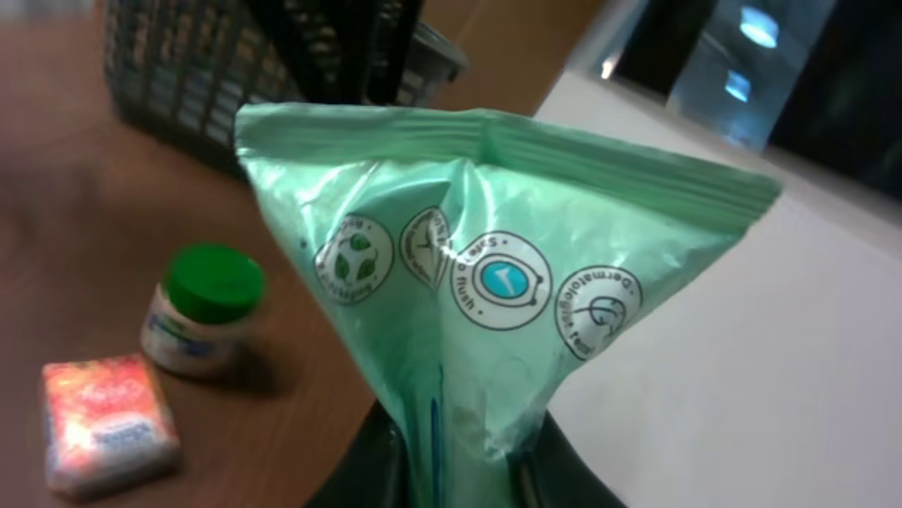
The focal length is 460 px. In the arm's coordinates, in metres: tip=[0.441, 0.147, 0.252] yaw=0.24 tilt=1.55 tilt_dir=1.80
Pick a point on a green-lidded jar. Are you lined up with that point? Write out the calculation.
Green-lidded jar: at (207, 297)
Spot straight below the gripper: (445, 420)
Error right in the picture ≈ -0.090 m
Error up in the picture ≈ 0.199 m
Picture right, in the arm's axes = (cos(yaw), sin(yaw)) = (cos(0.24), sin(0.24)) = (0.971, 0.238)
Picture up, in the arm's axes = (-sin(yaw), cos(yaw)) = (-0.238, 0.971)
Move = error right × picture right + error up × picture up = -0.090 × (0.971, 0.238) + 0.199 × (-0.238, 0.971) = (-0.135, 0.172) m
New position = tip + move = (0.441, 0.147) + (-0.135, 0.172) = (0.306, 0.319) m
Distance to move = √((-0.135)² + 0.172²) = 0.219 m
Lined up (within 0.02 m)? 0.219 ≥ 0.02, so no
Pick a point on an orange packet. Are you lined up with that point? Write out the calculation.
Orange packet: at (110, 431)
Spot straight below the gripper: (445, 420)
Error right in the picture ≈ -0.092 m
Error up in the picture ≈ 0.123 m (measured in the arm's xy plane; from this camera angle, the point appears below the landing spot)
Picture right, in the arm's axes = (cos(yaw), sin(yaw)) = (cos(0.24), sin(0.24)) = (0.971, 0.238)
Picture up, in the arm's axes = (-sin(yaw), cos(yaw)) = (-0.238, 0.971)
Move = error right × picture right + error up × picture up = -0.092 × (0.971, 0.238) + 0.123 × (-0.238, 0.971) = (-0.119, 0.098) m
New position = tip + move = (0.441, 0.147) + (-0.119, 0.098) = (0.322, 0.245) m
Distance to move = √((-0.119)² + 0.098²) = 0.154 m
Lined up (within 0.02 m)? 0.154 ≥ 0.02, so no
